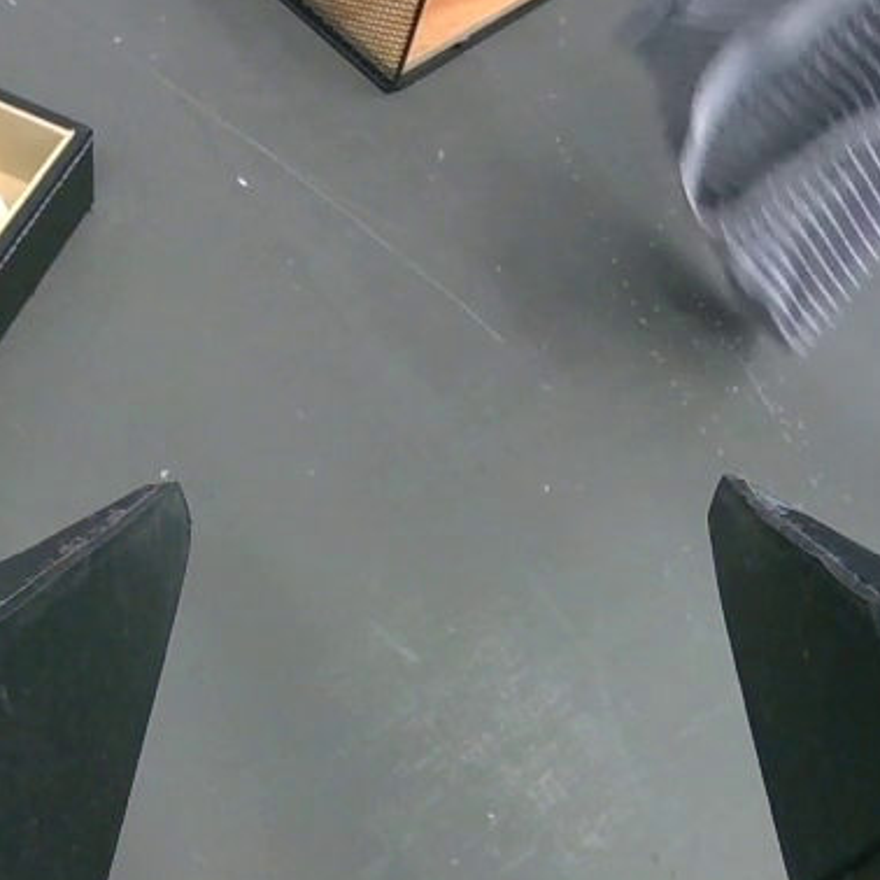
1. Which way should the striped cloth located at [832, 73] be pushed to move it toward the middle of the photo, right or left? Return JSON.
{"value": "left"}
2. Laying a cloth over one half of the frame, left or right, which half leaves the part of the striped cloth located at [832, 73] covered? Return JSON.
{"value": "right"}
